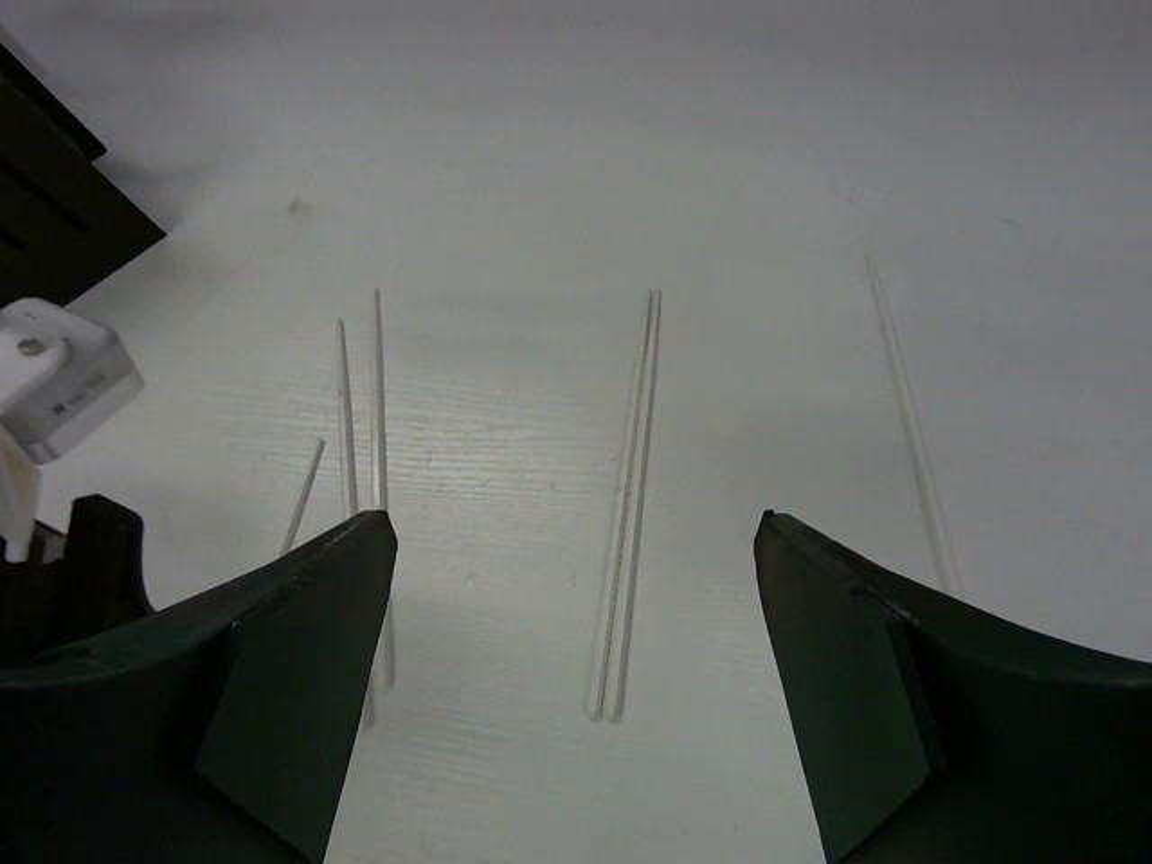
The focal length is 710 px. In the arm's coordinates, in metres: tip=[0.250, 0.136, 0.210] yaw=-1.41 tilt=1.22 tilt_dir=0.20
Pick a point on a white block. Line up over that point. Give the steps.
White block: at (54, 380)
Where the gripper would land: (623, 626)
Error right in the image: about -0.152 m
Error up in the image: about 0.051 m
Image right, in the arm's axes = (cos(yaw), sin(yaw)) = (cos(-1.41), sin(-1.41)) = (0.160, -0.987)
Image up, in the arm's axes = (-sin(yaw), cos(yaw)) = (0.987, 0.160)
Move = error right * image right + error up * image up = -0.152 * (0.160, -0.987) + 0.051 * (0.987, 0.160) = (0.026, 0.158) m
Target = tip + move = (0.250, 0.136) + (0.026, 0.158) = (0.276, 0.294) m
Distance to move = sqrt(0.026^2 + 0.158^2) = 0.160 m
Lined up to begin with (within 0.02 m)? 0.160 >= 0.02, so no
